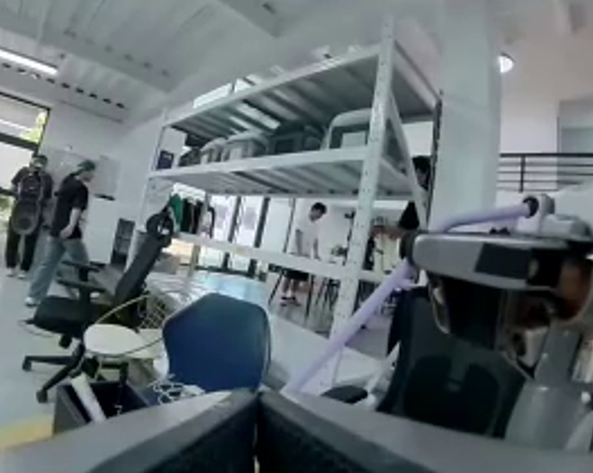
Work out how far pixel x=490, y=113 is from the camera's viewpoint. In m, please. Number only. 1.39
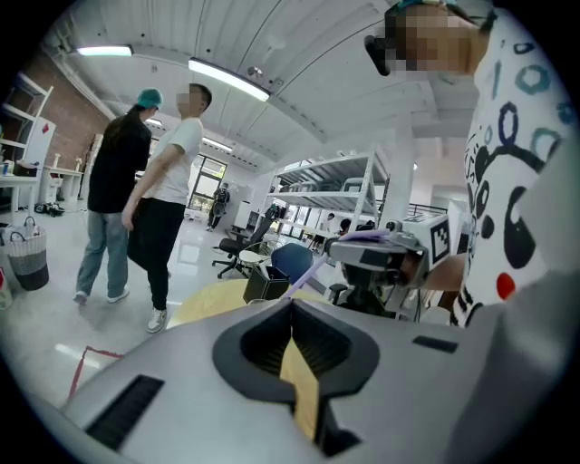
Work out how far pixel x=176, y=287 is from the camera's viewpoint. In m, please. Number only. 1.27
